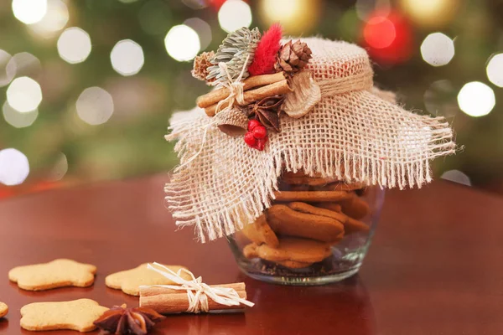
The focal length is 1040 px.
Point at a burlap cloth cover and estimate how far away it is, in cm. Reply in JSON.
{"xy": [306, 146], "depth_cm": 71.3}
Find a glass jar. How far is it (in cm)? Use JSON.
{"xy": [310, 232], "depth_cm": 73.0}
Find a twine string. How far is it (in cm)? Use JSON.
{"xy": [229, 100], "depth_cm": 72.3}
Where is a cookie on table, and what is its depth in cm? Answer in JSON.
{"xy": [53, 275], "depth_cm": 75.5}
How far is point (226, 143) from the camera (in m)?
0.742
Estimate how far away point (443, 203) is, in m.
0.995
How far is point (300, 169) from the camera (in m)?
0.722
